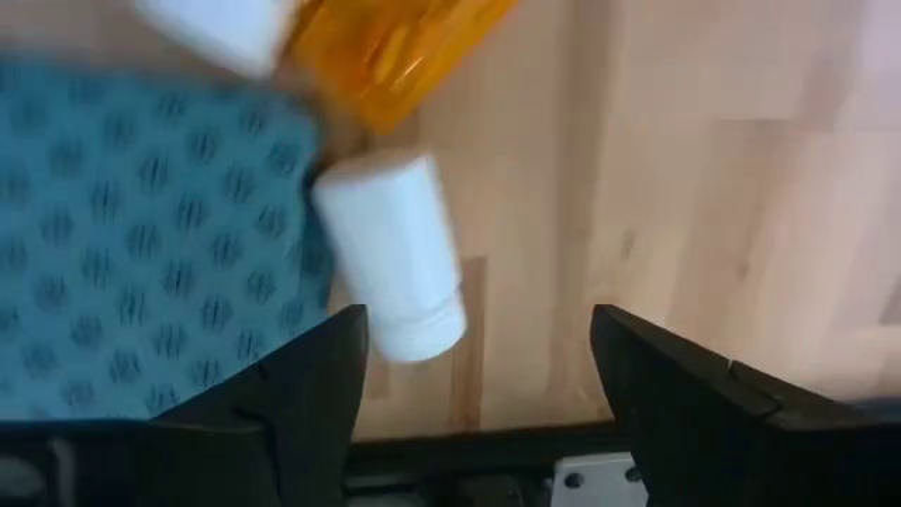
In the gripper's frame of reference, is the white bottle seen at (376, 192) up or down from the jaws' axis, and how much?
2.4 centimetres up
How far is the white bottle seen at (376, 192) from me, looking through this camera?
About 13.8 centimetres
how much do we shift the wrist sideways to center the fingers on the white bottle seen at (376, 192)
3.2 centimetres to the left
